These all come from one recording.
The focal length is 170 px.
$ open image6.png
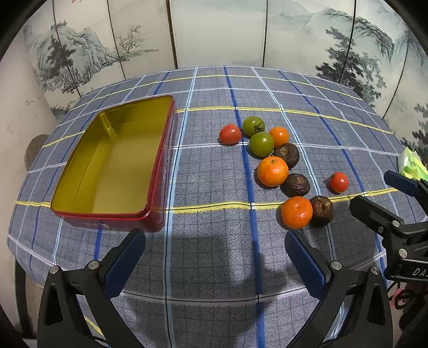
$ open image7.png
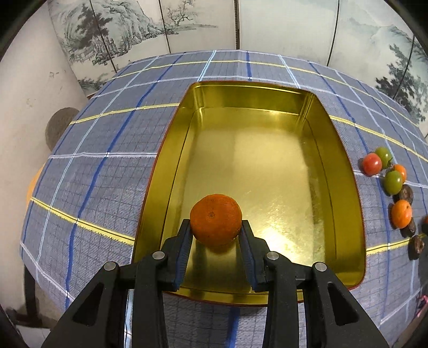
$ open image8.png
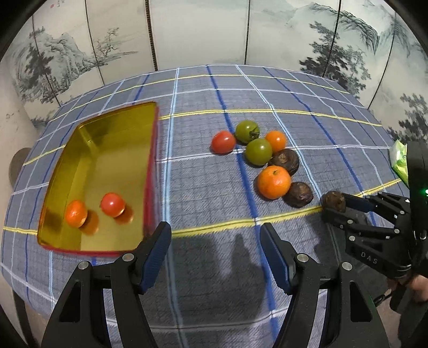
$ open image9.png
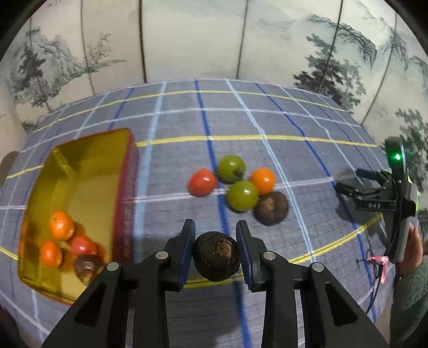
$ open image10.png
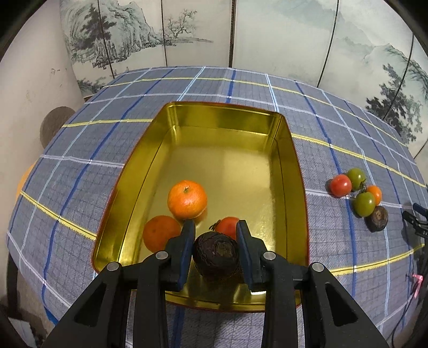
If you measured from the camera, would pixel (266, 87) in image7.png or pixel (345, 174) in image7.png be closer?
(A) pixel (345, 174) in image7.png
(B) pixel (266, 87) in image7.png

A

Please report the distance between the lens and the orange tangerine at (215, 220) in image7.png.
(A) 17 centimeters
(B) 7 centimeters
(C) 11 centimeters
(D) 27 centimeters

C

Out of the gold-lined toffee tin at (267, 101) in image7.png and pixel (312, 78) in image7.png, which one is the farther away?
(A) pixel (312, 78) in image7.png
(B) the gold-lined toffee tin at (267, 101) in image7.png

A

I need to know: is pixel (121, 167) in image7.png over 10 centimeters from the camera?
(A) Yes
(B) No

A

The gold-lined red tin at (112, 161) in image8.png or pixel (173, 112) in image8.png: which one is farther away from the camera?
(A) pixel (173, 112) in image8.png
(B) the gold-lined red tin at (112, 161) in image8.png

A

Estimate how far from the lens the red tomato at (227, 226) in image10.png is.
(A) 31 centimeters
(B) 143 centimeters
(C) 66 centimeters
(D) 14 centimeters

D

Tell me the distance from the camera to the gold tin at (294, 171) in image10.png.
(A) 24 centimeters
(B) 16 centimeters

B

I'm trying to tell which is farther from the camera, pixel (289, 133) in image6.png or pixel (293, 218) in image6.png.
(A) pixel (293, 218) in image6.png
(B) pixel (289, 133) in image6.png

B

